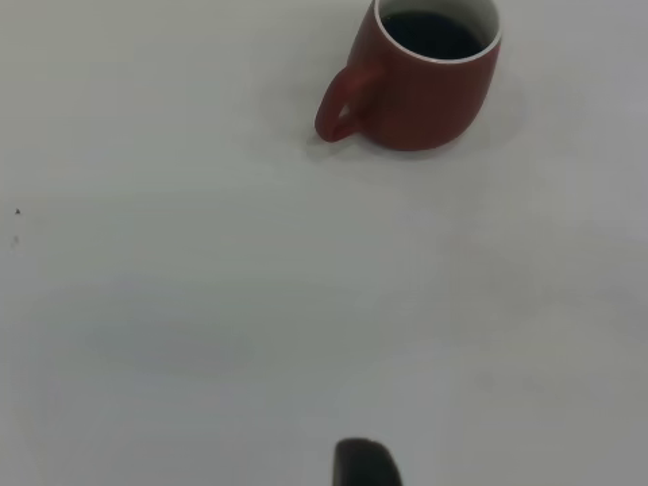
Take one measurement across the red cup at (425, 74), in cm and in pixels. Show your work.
True size ≈ 9.1 cm
Edges: (356, 39), (482, 103)
Apparent size = √((482 − 356)² + (103 − 39)²) = 141 px
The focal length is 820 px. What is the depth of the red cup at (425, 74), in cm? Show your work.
Distance from the camera = focal length × true size / apparent size = 820 × 9.1 / 141 = 52.9 cm
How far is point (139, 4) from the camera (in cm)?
62.0
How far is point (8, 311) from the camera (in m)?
0.511
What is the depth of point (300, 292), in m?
0.520
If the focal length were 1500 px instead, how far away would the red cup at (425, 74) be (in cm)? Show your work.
Distance from the camera = focal length × true size / apparent size = 1500 × 9.1 / 141 = 96.8 cm
